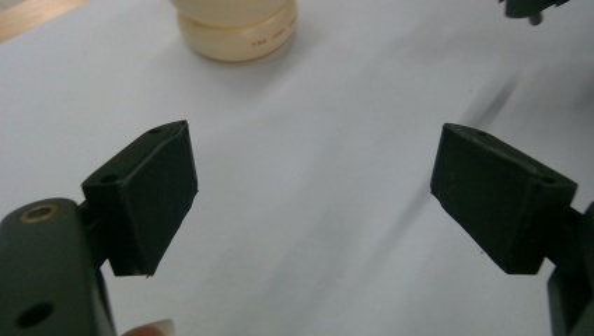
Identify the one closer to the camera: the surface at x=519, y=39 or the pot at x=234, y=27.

The pot at x=234, y=27

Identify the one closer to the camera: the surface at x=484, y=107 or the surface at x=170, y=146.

The surface at x=170, y=146

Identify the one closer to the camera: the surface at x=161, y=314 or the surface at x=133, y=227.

The surface at x=133, y=227

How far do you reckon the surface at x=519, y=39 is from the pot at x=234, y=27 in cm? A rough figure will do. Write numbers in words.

Twenty-four centimetres

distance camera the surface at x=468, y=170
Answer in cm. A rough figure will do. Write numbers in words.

Nine centimetres

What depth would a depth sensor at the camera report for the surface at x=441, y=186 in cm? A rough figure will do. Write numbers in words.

Ten centimetres

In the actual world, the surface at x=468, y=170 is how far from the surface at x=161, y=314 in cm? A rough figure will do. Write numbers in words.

Sixteen centimetres

